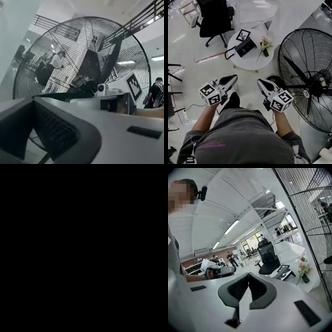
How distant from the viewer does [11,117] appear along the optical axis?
74mm

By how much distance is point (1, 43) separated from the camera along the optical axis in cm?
58.8

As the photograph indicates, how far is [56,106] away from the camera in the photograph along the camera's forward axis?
0.106 m

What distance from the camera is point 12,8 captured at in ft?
1.847

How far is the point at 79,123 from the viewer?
82mm

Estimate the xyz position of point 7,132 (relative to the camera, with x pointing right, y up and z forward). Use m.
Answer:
(-0.052, -0.044, 0.072)

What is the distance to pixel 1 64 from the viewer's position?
67.6 cm

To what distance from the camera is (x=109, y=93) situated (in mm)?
283

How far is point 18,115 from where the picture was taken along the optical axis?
85 mm

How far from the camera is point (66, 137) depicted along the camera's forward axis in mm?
86

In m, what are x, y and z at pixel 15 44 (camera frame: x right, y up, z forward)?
(-0.555, 0.305, 0.753)
